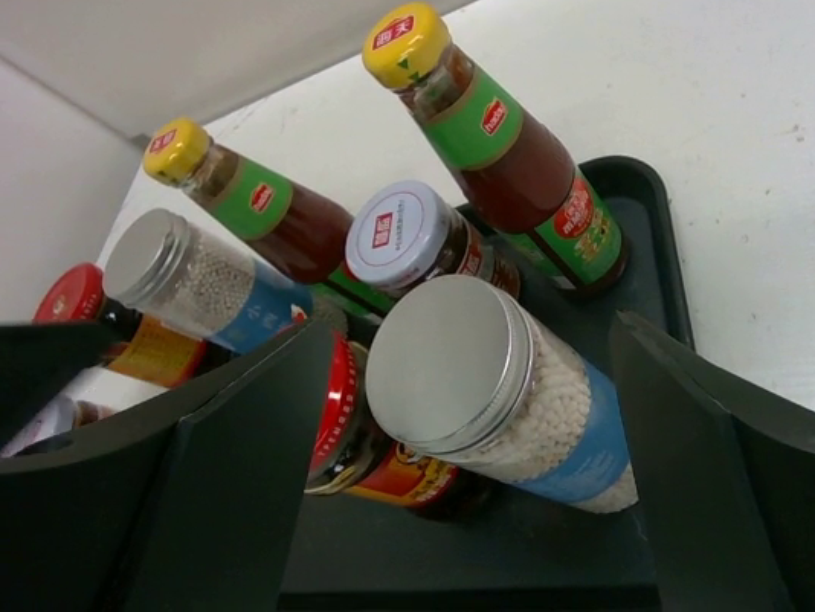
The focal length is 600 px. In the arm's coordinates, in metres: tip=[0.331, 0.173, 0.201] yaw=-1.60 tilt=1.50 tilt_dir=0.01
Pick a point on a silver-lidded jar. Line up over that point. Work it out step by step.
Silver-lidded jar: at (518, 414)
Spot straight below the gripper: (683, 483)
Gap right in the picture ≈ -0.013 m
Gap up in the picture ≈ -0.004 m
Picture right, in the arm's axes = (cos(yaw), sin(yaw)) = (cos(-1.60), sin(-1.60)) = (-0.029, -1.000)
Picture up, in the arm's axes = (-sin(yaw), cos(yaw)) = (1.000, -0.029)
Move = gap right × picture right + gap up × picture up = -0.013 × (-0.029, -1.000) + (-0.004) × (1.000, -0.029) = (-0.004, 0.013) m
New position = tip + move = (0.331, 0.173) + (-0.004, 0.013) = (0.327, 0.186) m
Distance to move = √((-0.004)² + 0.013²) = 0.014 m
Already lined up (within 0.02 m)? 0.014 < 0.02, so yes
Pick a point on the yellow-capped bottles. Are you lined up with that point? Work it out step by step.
Yellow-capped bottles: at (502, 154)
Spot straight below the gripper: (683, 483)
Gap right in the picture ≈ -0.016 m
Gap up in the picture ≈ 0.108 m
Picture right, in the arm's axes = (cos(yaw), sin(yaw)) = (cos(-1.60), sin(-1.60)) = (-0.029, -1.000)
Picture up, in the arm's axes = (-sin(yaw), cos(yaw)) = (1.000, -0.029)
Move = gap right × picture right + gap up × picture up = -0.016 × (-0.029, -1.000) + 0.108 × (1.000, -0.029) = (0.108, 0.013) m
New position = tip + move = (0.331, 0.173) + (0.108, 0.013) = (0.439, 0.186) m
Distance to move = √(0.108² + 0.013²) = 0.109 m
Lined up (within 0.02 m)? 0.109 ≥ 0.02, so no
